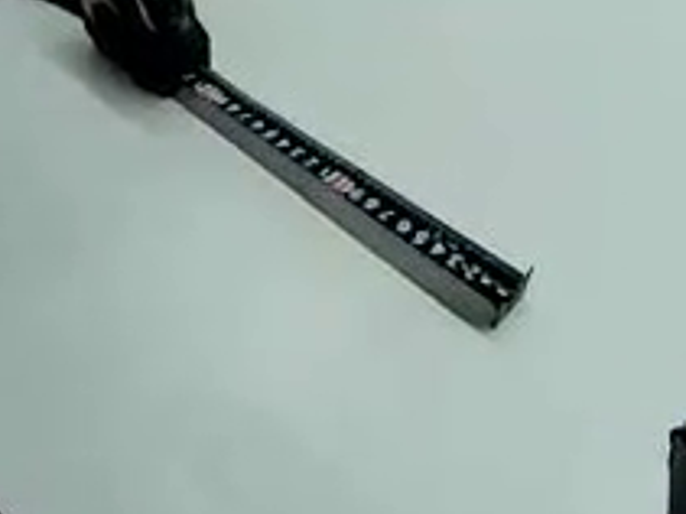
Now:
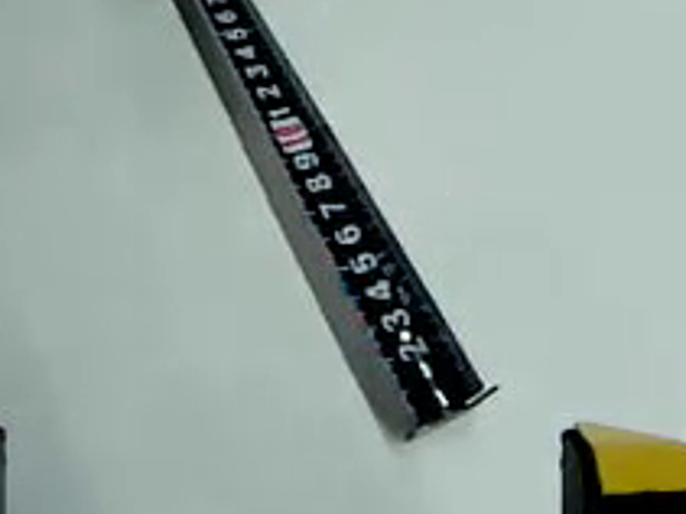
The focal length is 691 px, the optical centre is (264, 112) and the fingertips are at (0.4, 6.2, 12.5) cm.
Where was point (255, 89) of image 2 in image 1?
[304, 164]
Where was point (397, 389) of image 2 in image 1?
[476, 296]
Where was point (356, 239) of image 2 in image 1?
[409, 226]
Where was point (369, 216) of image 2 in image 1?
[409, 210]
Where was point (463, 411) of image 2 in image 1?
[518, 294]
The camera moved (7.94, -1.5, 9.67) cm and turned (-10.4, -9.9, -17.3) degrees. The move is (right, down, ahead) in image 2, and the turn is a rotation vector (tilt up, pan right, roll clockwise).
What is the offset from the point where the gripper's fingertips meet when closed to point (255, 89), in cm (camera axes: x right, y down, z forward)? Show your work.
In image 1: (304, 164)
Lens distortion: small
With the camera's turn undone = (304, 164) rotated by (10.4, 9.9, 17.3) degrees = (426, 68)
Parallax in x = 426 - 255 = 171 px
Pixels from centre = 426 - 264 = 162 px
Depth = (focal length * move right - pixels from centre * move ahead) / parallax = (691 * 7.94 - 162 * 9.67) / 171 = (5486.54 - 1566.54) / 171 = 3920 / 171 = 22.9 cm
Right of the camera = (x - centre x) * depth / focal length = (255 - 264) * 22.9 / 691 = -0.3 cm
Down from the camera = (y - centre y) * depth / focal length = (89 - 112) * 22.9 / 691 = -0.8 cm
From the fingertips = (right, down, depth) - fingertips = (-0.3, -0.8, 22.9) - (0.4, 6.2, 12.5) = (-0.7, -7.0, 10.4) cm
Would the fingertips close on that exact spot? no
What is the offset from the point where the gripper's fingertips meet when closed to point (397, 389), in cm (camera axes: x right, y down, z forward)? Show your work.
In image 1: (476, 296)
Lens distortion: large, but it has little effect on this depth
With the camera's turn undone = (476, 296) rotated by (10.4, 9.9, 17.3) degrees = (553, 249)
Parallax in x = 553 - 397 = 156 px
Pixels from centre = 553 - 264 = 289 px
Depth = (focal length * move right - pixels from centre * move ahead) / parallax = (691 * 7.94 - 289 * 9.67) / 156 = (5486.54 - 2794.63) / 156 = 2691.91 / 156 = 17.3 cm
Right of the camera: about 3.6 cm
Down from the camera: about 7.4 cm
From the fingertips = (right, down, depth) - fingertips = (3.6, 7.4, 17.3) - (0.4, 6.2, 12.5) = (3.2, 1.2, 4.8) cm
Would the fingertips close on that exact spot? no
